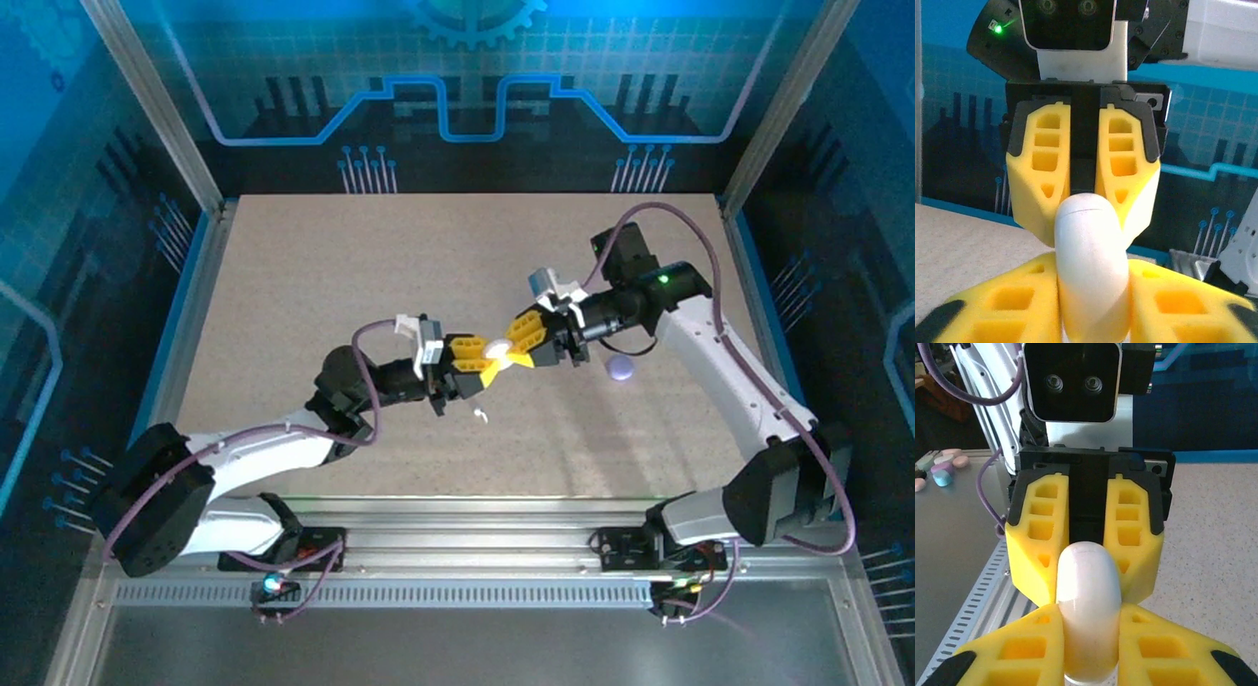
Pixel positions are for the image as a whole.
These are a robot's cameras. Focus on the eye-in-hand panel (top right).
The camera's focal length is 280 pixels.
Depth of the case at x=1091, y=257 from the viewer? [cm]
7.0

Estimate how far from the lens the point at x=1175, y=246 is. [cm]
69.6

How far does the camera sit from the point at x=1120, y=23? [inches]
5.6

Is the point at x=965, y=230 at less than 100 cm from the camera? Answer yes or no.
yes

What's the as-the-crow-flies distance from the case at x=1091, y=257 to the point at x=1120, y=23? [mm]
122

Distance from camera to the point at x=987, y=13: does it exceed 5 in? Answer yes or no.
yes

